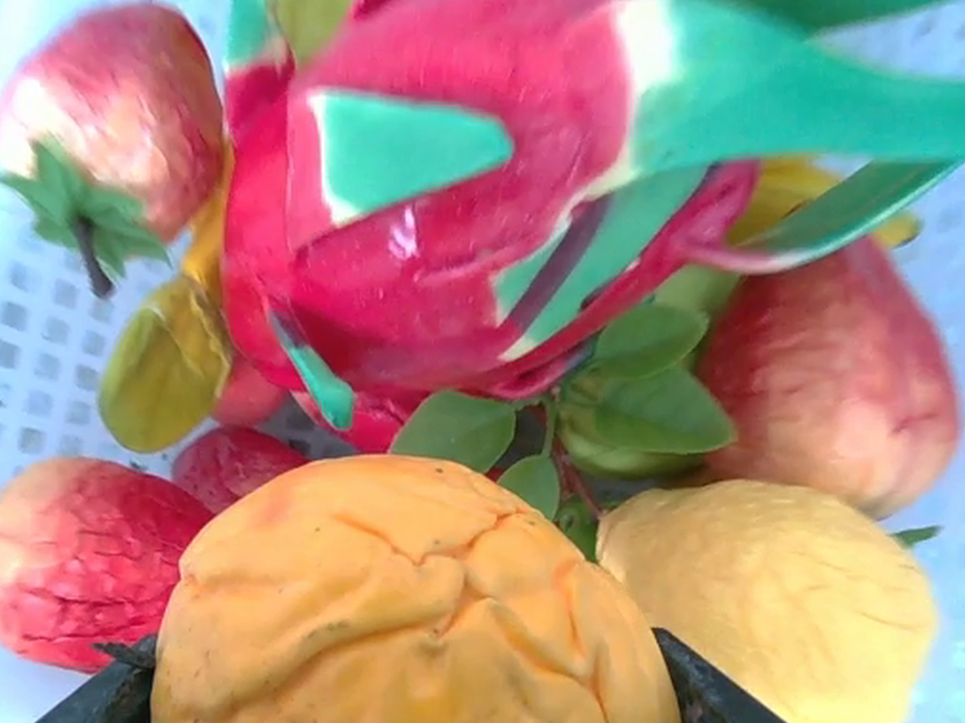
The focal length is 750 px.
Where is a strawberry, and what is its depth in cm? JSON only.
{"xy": [78, 552], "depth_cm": 16.8}
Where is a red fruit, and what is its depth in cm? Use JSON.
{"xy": [849, 371], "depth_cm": 15.0}
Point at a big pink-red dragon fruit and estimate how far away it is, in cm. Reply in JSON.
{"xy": [440, 229], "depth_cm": 13.1}
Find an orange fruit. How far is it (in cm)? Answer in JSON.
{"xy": [412, 676], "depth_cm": 6.9}
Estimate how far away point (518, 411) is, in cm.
18.2
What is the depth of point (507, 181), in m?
0.13
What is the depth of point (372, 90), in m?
0.13
